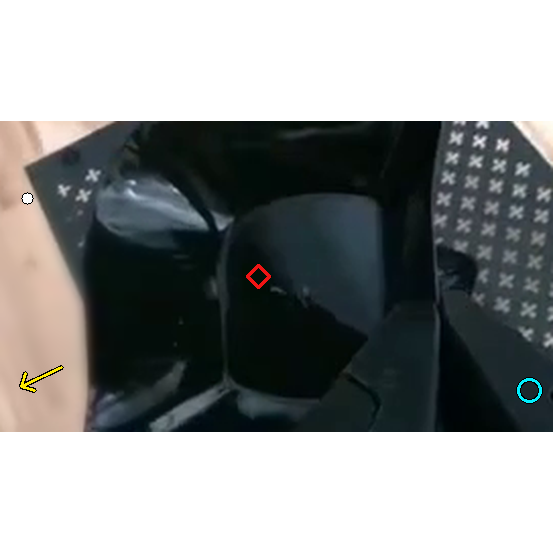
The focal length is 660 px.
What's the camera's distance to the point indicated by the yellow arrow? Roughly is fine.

Approx. 45 centimeters.

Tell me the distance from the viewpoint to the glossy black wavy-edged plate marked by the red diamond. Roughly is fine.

Approx. 17 centimeters.

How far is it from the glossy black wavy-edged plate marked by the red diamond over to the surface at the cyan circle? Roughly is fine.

Approx. 11 centimeters.

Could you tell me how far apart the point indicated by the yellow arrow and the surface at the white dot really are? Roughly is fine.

Approx. 14 centimeters.

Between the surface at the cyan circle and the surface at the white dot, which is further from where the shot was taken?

The surface at the white dot.

